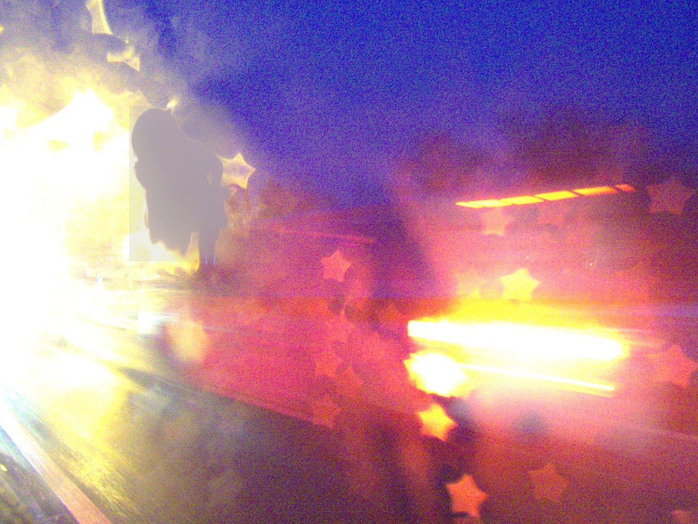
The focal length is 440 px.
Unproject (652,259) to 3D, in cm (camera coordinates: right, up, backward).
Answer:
(135, 1, -189)

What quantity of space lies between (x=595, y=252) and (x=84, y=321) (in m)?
19.5

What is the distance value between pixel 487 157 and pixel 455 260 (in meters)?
0.59

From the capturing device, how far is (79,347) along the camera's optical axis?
11.1 m

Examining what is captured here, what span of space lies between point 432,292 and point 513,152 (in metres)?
0.91

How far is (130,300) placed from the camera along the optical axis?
1073 inches

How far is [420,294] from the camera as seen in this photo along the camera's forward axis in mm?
2684

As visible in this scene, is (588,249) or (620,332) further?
(588,249)

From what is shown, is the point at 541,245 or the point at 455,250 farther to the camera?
the point at 455,250

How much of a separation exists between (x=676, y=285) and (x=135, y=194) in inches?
2923

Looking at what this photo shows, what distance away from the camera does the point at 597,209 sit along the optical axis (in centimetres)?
212

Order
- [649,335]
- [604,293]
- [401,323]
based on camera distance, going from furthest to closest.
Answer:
[401,323]
[604,293]
[649,335]

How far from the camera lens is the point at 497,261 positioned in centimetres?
240

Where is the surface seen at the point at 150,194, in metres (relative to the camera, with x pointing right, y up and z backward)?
(-30.27, 10.02, -68.21)

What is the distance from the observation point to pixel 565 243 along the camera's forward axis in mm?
2170

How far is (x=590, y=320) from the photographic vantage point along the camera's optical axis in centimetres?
203

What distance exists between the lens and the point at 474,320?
2430 millimetres

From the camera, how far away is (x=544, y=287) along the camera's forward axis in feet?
7.22

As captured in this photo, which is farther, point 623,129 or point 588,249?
point 588,249

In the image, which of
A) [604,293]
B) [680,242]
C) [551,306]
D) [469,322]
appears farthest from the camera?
[469,322]

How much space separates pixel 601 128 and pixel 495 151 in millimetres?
542

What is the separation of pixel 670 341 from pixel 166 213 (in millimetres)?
73179

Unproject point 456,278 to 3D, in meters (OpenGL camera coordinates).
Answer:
(0.64, -0.09, -2.58)
